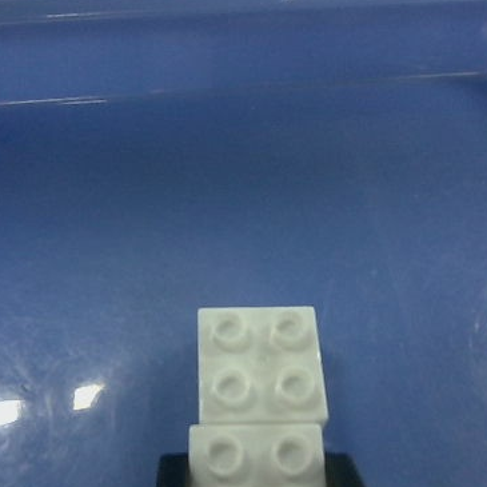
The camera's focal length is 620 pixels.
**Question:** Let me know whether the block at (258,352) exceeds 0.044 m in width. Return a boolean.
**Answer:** false

